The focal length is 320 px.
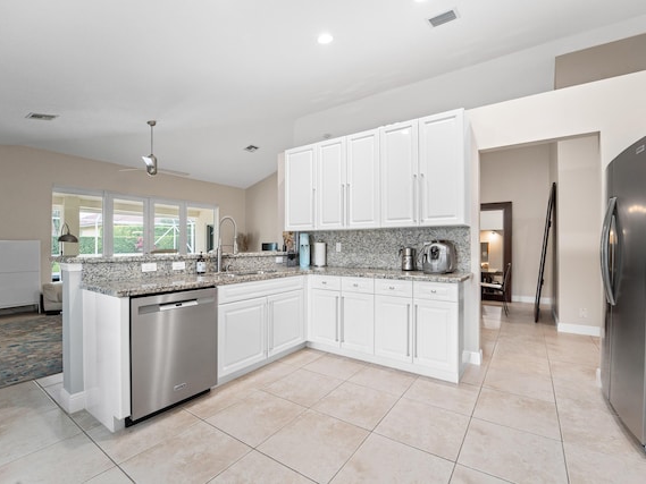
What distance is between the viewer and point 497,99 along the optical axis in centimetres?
388

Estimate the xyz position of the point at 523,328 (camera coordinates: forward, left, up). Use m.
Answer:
(4.41, -2.88, -1.23)

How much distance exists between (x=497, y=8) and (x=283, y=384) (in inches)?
146

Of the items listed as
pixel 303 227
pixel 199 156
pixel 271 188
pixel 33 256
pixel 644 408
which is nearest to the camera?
pixel 644 408

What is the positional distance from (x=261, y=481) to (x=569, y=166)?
5076 mm

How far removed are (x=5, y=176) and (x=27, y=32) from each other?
4427mm

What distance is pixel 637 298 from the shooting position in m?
1.76

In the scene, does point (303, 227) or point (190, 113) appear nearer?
point (303, 227)

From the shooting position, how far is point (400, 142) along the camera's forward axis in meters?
3.15

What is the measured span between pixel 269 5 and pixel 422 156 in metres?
1.79

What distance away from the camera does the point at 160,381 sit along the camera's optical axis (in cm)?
223

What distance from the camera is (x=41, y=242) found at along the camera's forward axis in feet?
19.6

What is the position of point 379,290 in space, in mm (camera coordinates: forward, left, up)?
(3025, -550, -468)

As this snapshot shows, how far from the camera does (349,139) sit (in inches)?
138

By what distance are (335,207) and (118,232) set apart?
19.1 ft

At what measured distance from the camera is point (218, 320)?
2596mm

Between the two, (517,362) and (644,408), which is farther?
(517,362)

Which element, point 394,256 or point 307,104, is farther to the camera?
point 307,104

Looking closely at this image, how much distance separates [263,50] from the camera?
120 inches

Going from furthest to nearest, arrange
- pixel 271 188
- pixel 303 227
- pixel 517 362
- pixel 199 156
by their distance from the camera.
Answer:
1. pixel 271 188
2. pixel 199 156
3. pixel 303 227
4. pixel 517 362

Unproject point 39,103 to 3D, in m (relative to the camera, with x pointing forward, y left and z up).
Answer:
(3.96, 3.39, 1.66)

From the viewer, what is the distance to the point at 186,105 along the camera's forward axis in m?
4.45

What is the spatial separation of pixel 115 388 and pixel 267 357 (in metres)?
1.26
